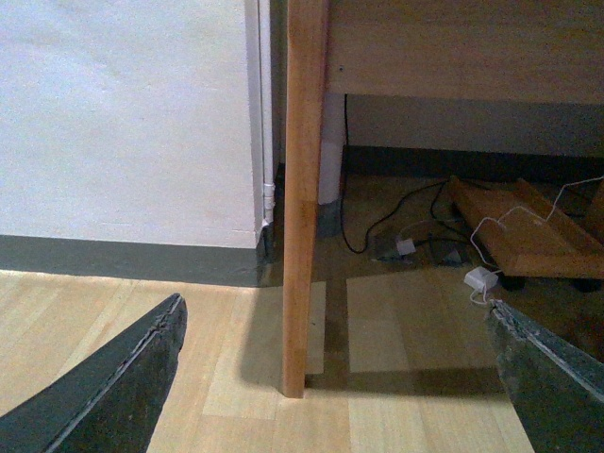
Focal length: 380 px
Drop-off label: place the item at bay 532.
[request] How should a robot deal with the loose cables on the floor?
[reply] Move around them without snagging or pulling
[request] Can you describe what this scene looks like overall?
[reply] The view is low down, looking under a wooden table or bench with an upright leg in the middle. There is a pale floor, a white wall with a dark strip along its base, and some cables near a low wooden item at the back right. Two dark, textured gripper fingers reach in from the lower corners.
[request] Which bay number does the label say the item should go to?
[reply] Bay 532
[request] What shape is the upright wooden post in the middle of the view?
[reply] Long, straight and square-edged
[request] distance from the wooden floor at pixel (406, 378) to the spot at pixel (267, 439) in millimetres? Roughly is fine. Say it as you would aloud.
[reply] two hundred eighty-two millimetres
